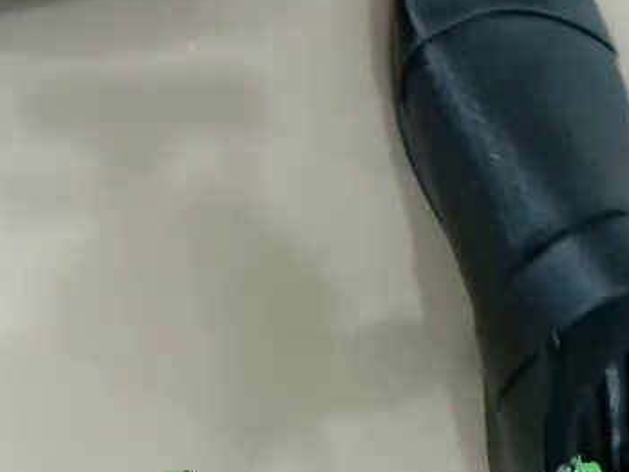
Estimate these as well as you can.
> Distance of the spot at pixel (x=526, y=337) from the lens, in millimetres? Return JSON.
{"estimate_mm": 177}
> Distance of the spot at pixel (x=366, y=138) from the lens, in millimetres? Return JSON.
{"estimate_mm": 239}
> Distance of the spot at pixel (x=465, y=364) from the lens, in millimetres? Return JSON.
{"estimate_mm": 256}
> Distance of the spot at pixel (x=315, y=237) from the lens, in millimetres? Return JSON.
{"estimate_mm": 241}
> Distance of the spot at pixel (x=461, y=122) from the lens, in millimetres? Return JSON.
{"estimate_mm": 196}
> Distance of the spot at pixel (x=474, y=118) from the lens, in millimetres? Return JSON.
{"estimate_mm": 195}
